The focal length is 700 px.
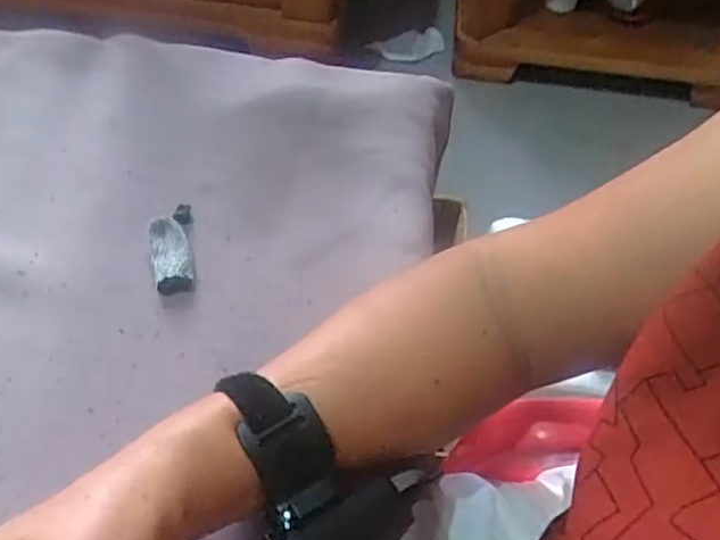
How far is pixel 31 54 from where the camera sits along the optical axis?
0.574 meters

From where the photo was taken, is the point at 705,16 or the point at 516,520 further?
the point at 705,16

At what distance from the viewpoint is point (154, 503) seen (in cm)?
26.5

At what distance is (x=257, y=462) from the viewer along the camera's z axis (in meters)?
0.303

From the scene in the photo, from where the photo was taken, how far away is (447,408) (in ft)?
1.155

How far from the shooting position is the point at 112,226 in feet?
1.507

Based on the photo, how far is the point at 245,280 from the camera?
444mm

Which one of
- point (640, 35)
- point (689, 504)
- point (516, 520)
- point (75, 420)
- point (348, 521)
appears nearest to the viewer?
point (689, 504)

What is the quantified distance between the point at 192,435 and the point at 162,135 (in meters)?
0.284

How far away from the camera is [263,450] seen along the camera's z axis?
0.302 meters

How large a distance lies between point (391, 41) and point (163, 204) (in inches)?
42.64

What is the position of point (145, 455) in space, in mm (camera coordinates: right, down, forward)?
(-88, 76, 281)

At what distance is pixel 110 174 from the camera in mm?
490

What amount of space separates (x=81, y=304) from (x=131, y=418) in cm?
8.9

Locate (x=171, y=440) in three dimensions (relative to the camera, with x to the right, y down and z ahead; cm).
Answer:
(-7.9, 7.1, 28.7)

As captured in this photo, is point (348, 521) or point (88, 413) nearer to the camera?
point (348, 521)

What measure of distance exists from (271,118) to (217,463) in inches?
11.40

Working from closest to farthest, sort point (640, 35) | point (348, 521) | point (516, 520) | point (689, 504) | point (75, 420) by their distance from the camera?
point (689, 504)
point (348, 521)
point (75, 420)
point (516, 520)
point (640, 35)

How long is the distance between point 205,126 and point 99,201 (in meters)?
0.095

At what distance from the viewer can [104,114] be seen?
0.528m

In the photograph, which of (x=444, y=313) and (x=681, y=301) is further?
(x=444, y=313)

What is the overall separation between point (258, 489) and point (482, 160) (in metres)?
1.291

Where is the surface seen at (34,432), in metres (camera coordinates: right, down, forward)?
(-0.176, 0.088, 0.367)
